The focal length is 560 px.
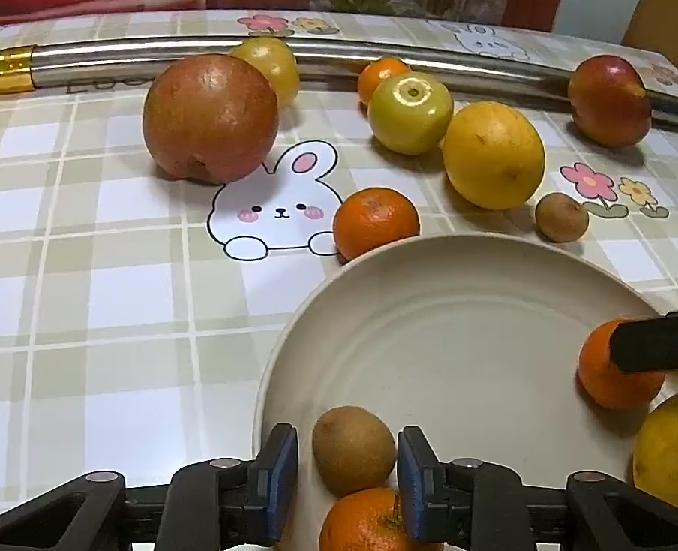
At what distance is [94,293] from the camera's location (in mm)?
215

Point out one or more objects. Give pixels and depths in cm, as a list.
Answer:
- checked bunny tablecloth (3, 314): 19.9 cm

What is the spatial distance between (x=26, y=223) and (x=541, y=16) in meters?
0.78

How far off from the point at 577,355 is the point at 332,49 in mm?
242

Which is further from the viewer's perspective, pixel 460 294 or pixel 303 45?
pixel 303 45

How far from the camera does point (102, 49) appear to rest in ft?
1.02

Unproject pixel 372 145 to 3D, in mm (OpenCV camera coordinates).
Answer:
(19, -76, 320)

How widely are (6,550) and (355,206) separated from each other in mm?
196

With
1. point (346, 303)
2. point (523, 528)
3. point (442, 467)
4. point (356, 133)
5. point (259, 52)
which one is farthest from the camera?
point (356, 133)

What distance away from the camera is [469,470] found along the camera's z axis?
0.350 ft

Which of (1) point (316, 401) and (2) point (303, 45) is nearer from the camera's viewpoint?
(1) point (316, 401)

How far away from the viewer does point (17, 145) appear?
273mm

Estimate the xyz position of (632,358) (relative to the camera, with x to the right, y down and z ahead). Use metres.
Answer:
(0.096, 0.026, 0.164)

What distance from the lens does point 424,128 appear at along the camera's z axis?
0.29 meters

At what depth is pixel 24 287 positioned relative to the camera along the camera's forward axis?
0.690 feet

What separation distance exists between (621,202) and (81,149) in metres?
0.33

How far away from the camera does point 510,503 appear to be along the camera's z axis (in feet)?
0.28

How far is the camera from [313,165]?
29.7 centimetres
